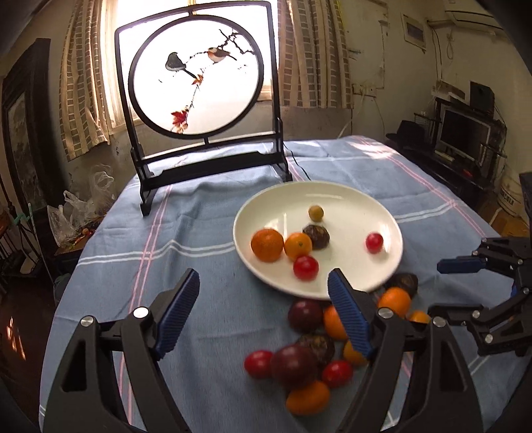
Q: How broad is the smooth orange fruit seen at (x=266, y=242)?
A. 3.4 in B. 14.1 in C. 6.9 in D. 1.7 in
A: D. 1.7 in
Q: How far away from the viewer does the white plate sit?
A. 42.9 in B. 24.1 in C. 13.5 in
A: C. 13.5 in
